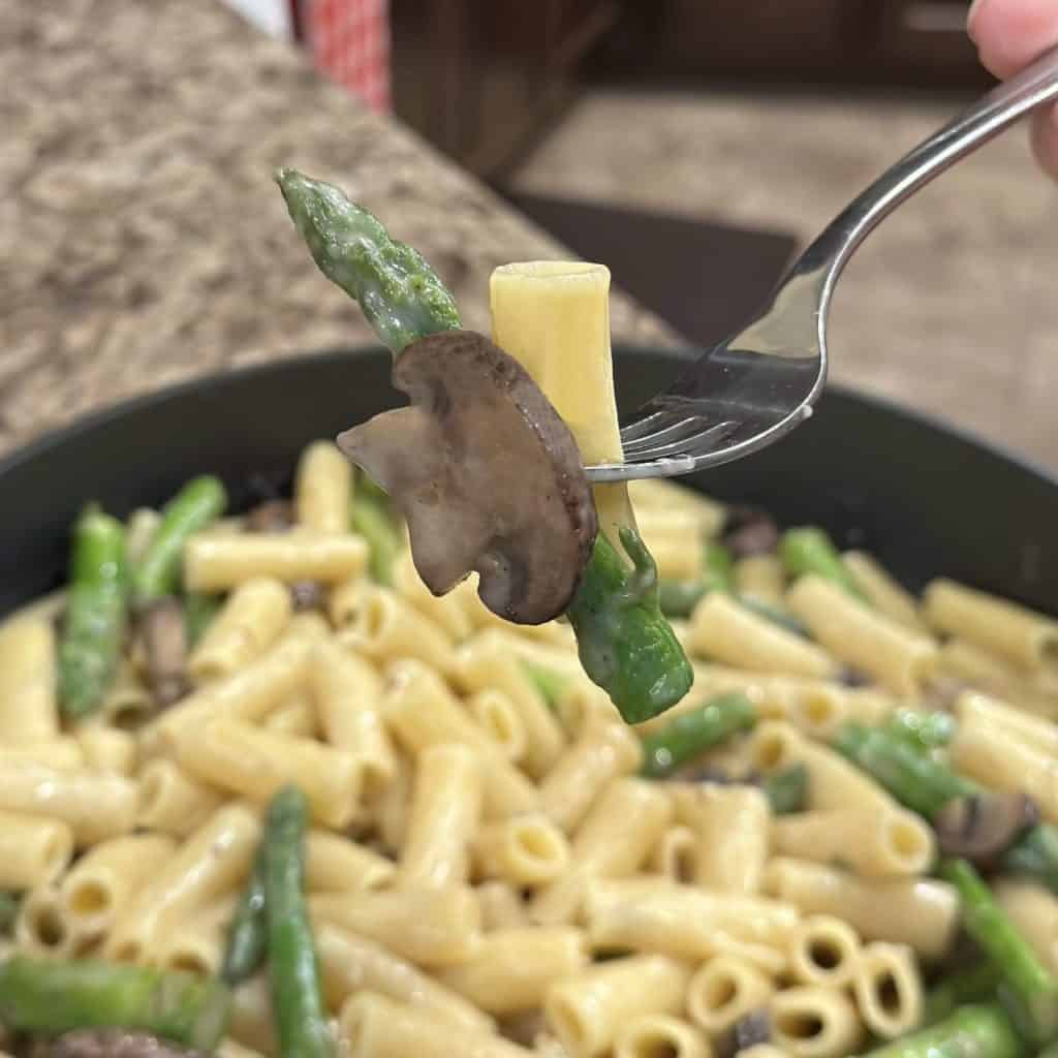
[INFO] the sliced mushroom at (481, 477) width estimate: 2.1 cm
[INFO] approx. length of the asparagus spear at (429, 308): 8.1 cm
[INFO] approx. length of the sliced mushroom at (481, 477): 3.5 cm
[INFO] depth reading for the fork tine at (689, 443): 25.3 cm
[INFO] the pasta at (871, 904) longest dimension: 3.3 cm
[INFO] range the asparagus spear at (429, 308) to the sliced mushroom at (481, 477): 2.9 cm
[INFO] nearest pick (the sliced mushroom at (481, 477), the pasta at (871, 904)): The sliced mushroom
